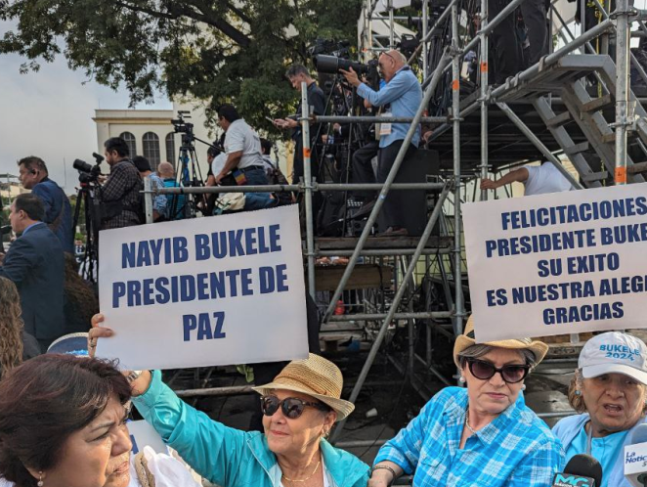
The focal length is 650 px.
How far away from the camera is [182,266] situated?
2.51 meters

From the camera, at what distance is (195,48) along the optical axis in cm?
1823

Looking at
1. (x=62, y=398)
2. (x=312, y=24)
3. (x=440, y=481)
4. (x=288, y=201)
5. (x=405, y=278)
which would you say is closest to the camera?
(x=62, y=398)

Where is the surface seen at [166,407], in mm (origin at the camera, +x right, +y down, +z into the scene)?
(-523, 551, 2190)

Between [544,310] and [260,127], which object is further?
[260,127]

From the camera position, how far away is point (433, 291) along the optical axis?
9.78m

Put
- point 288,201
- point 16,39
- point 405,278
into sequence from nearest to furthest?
1. point 405,278
2. point 288,201
3. point 16,39

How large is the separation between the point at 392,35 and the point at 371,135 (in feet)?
14.3

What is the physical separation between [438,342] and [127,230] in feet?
25.5

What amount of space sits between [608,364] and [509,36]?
4.05m

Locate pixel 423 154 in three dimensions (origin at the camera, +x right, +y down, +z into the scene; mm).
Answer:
(915, -807, 5903)

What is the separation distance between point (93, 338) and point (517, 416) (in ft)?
5.08

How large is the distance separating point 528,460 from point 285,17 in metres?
14.5

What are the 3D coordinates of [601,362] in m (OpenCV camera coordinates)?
(0.97, 0.41, 2.16)

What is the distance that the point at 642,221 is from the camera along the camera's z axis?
241 cm

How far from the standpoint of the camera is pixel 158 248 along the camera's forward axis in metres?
2.52

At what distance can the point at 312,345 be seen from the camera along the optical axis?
3.94 meters

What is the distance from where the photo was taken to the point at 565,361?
792 cm

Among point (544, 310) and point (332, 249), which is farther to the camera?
point (332, 249)

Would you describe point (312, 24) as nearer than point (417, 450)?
No

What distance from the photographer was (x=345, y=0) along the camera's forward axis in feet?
49.5

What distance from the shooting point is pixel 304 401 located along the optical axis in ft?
7.15

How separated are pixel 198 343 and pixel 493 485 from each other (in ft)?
3.84
